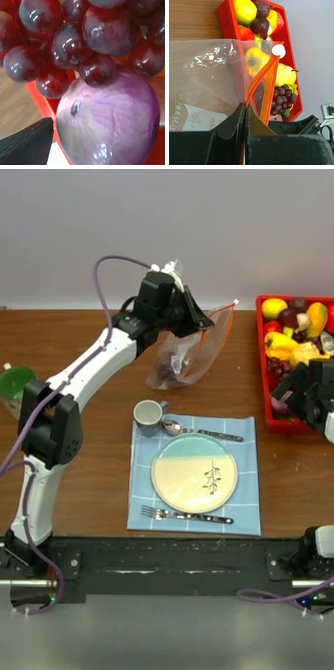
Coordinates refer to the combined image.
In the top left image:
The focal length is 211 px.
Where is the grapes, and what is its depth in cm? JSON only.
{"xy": [91, 24], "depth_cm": 8.4}
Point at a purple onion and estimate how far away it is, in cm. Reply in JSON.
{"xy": [106, 131], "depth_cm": 11.7}
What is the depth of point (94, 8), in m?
0.083
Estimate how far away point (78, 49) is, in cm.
9.8
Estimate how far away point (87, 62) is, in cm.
10.7
